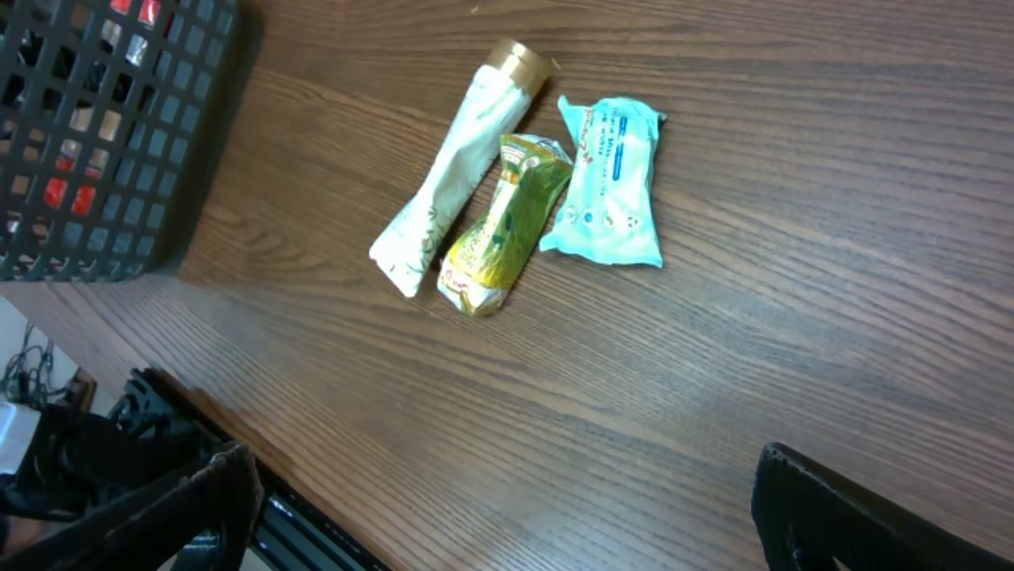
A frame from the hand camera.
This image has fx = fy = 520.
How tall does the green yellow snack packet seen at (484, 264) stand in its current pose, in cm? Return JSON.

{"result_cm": 5.5}

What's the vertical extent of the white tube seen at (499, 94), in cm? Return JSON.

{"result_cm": 6.0}

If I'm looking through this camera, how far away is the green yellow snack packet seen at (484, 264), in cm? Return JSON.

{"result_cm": 36.9}

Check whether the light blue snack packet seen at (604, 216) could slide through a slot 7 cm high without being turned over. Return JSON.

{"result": true}

